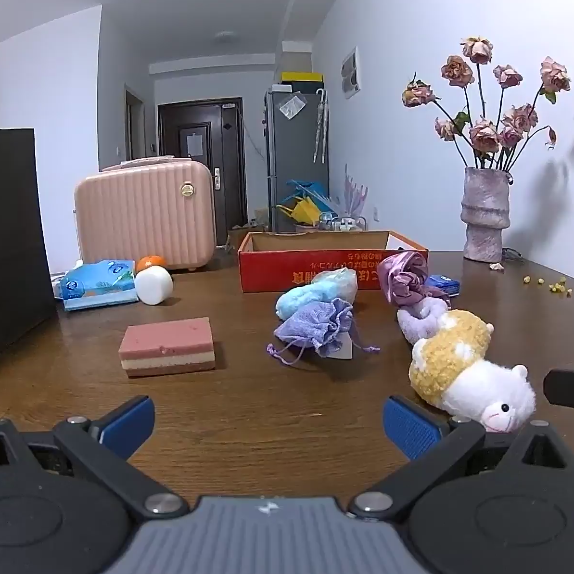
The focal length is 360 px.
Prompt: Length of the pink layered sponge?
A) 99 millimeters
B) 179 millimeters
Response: A)

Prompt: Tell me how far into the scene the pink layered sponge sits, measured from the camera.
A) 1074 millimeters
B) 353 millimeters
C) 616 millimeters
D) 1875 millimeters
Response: B)

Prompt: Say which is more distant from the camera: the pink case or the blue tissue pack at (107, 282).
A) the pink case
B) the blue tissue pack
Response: A)

